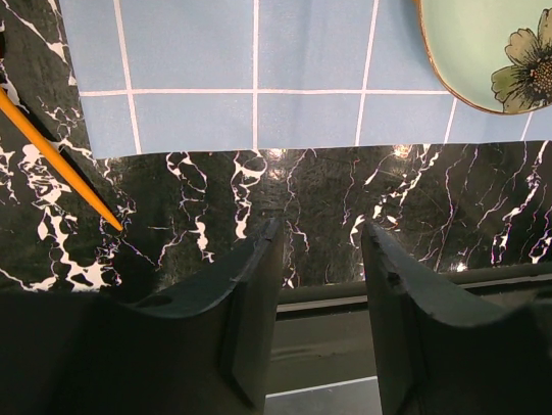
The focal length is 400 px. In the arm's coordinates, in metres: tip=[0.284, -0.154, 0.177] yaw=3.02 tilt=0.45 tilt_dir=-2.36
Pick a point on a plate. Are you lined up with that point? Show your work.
Plate: pixel (527, 9)
Spot straight below the gripper: (260, 94)
Gap right in the picture ≈ 0.203 m
Gap up in the picture ≈ 0.054 m
Picture right, in the arm's axes = (cos(yaw), sin(yaw)) = (cos(3.02), sin(3.02)) = (-0.993, 0.121)
Picture up, in the arm's axes = (-sin(yaw), cos(yaw)) = (-0.121, -0.993)
Move = gap right × picture right + gap up × picture up = 0.203 × (-0.993, 0.121) + 0.054 × (-0.121, -0.993) = (-0.208, -0.029) m
Goal = tip + move = (0.284, -0.154) + (-0.208, -0.029) = (0.076, -0.183) m
Length of the move = √((-0.208)² + (-0.029)²) = 0.210 m
Lined up (within 0.02 m)? 0.210 ≥ 0.02, so no
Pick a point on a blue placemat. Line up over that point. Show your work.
Blue placemat: pixel (218, 39)
Spot straight below the gripper: (260, 94)
Gap right in the picture ≈ -0.025 m
Gap up in the picture ≈ 0.039 m
Picture right, in the arm's axes = (cos(yaw), sin(yaw)) = (cos(3.02), sin(3.02)) = (-0.993, 0.121)
Picture up, in the arm's axes = (-sin(yaw), cos(yaw)) = (-0.121, -0.993)
Move = gap right × picture right + gap up × picture up = -0.025 × (-0.993, 0.121) + 0.039 × (-0.121, -0.993) = (0.020, -0.042) m
Goal = tip + move = (0.284, -0.154) + (0.020, -0.042) = (0.304, -0.196) m
Length of the move = √(0.020² + (-0.042)²) = 0.047 m
Already lined up (within 0.02 m)? 0.047 ≥ 0.02, so no
